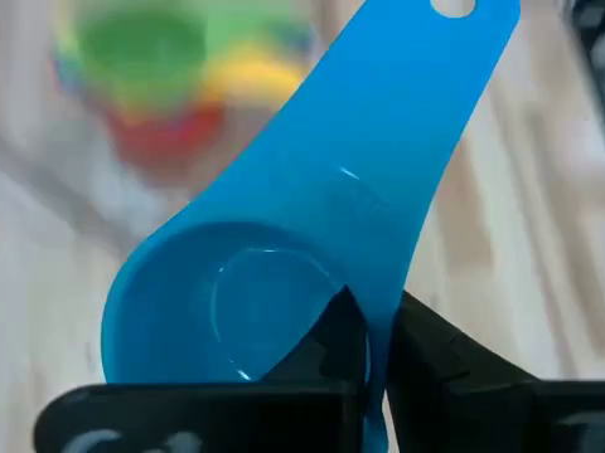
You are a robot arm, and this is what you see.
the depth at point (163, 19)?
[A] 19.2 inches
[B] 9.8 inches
B
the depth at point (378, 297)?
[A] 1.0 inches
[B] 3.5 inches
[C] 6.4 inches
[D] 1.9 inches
B
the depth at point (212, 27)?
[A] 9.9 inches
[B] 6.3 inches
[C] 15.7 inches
A
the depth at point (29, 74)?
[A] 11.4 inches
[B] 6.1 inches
A
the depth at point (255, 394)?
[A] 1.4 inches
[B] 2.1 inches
A
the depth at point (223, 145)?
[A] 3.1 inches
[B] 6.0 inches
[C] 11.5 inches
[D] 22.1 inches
C
